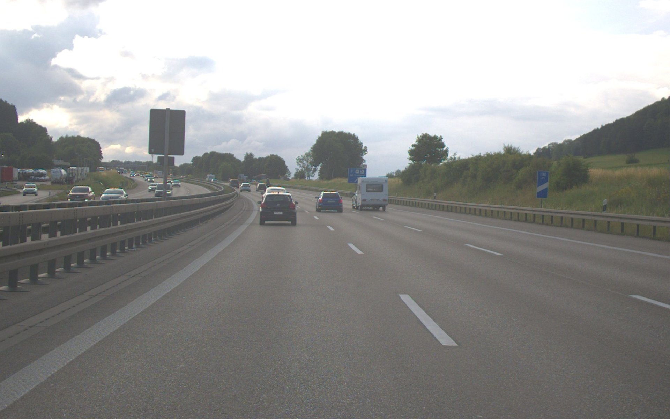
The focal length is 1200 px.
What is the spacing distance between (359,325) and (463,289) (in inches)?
214

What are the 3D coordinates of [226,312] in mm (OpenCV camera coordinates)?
(-1307, 1312, 14696)

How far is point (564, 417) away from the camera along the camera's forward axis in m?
8.13

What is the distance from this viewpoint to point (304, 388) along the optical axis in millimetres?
9177

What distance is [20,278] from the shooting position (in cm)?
1699

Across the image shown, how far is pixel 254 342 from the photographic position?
11982mm

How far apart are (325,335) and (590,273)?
11.2 m

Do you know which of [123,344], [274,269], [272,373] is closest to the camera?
[272,373]

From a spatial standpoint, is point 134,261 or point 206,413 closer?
point 206,413

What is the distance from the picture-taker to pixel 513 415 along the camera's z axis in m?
8.18

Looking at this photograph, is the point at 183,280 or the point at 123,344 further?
the point at 183,280

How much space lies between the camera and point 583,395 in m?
8.96

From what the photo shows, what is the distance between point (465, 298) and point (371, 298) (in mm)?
1342

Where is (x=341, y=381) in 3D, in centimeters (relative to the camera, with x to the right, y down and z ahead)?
(7, 139, 951)

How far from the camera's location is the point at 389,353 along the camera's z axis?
11094 millimetres

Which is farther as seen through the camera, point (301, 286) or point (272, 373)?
point (301, 286)

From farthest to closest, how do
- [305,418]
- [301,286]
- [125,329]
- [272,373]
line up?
[301,286], [125,329], [272,373], [305,418]

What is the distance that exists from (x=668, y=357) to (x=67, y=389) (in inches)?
220

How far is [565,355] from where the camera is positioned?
36.7 ft

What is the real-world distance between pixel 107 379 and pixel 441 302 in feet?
24.7

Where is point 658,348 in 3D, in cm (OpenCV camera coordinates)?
(322, 141, 1182)

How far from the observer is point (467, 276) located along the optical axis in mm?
21332

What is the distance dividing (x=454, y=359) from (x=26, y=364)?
3792mm
